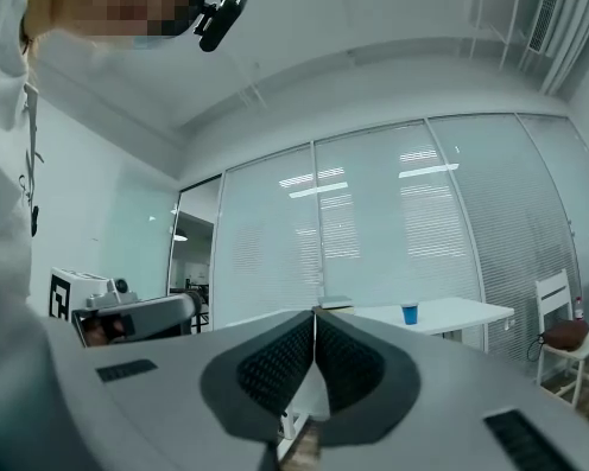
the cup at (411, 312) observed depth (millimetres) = 565
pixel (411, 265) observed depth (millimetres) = 1027
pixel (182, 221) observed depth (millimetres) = 2711
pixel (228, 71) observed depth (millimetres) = 1616
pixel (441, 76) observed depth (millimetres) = 1096
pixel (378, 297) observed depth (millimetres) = 1079
